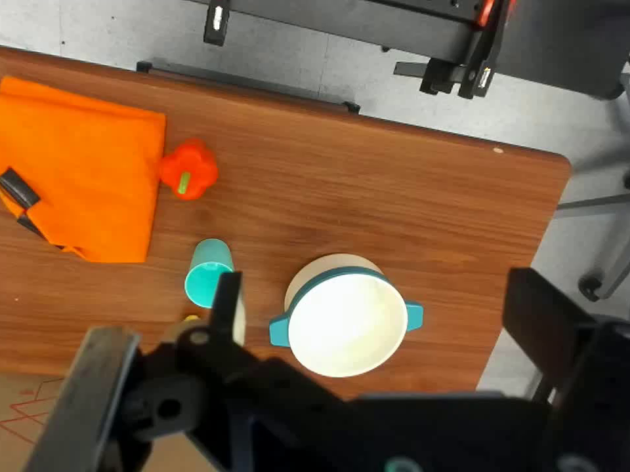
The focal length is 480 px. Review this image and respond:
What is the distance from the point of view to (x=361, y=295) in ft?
1.693

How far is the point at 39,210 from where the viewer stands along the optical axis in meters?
0.433

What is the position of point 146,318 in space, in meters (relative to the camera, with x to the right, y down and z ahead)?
(-0.188, 0.093, 0.528)

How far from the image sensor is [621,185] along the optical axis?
4.757 feet

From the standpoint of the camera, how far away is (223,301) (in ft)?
0.437

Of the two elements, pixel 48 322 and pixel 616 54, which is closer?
pixel 48 322

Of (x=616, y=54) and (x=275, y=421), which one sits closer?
(x=275, y=421)

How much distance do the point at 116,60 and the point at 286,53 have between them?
37.5 cm

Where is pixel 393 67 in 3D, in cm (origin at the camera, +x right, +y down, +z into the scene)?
(18.4, -40.0, 115.0)

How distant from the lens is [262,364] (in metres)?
0.097

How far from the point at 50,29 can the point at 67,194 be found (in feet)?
2.461

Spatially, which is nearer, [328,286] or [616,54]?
[328,286]

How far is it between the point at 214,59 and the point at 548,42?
0.743 meters

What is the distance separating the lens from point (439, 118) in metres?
1.241

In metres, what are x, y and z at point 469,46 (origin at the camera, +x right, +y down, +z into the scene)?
(0.157, -0.194, 0.501)

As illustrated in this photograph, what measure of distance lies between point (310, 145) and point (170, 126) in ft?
0.445

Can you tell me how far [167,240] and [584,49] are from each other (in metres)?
0.497

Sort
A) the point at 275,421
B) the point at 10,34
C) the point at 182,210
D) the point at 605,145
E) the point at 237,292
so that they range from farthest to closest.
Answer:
the point at 605,145 > the point at 10,34 > the point at 182,210 > the point at 237,292 > the point at 275,421

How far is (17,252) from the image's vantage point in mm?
472

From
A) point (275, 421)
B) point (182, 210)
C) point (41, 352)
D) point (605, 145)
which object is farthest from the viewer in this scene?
point (605, 145)

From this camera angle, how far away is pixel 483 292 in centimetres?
59.2

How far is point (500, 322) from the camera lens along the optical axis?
0.618 m

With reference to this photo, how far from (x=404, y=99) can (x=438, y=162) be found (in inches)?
29.25
